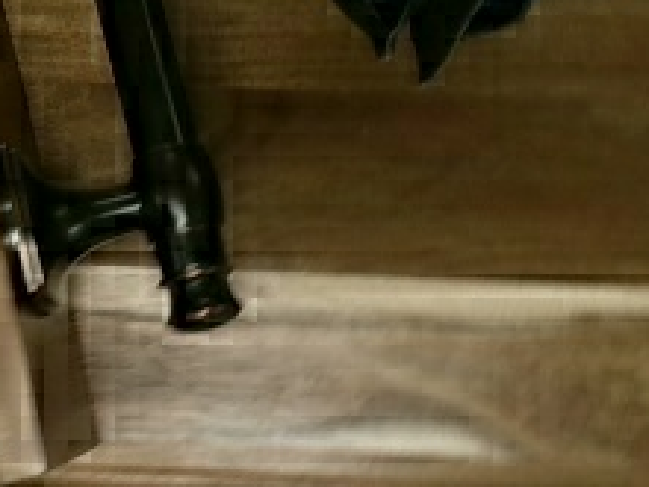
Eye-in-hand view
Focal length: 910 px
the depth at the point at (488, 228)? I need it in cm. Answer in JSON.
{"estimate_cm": 36.1}
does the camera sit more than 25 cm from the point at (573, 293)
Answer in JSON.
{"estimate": true}
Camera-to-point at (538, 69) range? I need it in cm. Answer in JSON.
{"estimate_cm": 37.2}
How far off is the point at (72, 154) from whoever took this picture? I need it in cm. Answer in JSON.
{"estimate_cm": 35.0}
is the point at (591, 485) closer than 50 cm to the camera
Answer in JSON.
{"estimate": true}
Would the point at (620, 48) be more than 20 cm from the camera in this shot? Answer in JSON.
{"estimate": true}
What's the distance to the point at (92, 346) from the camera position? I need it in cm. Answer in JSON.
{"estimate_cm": 34.0}
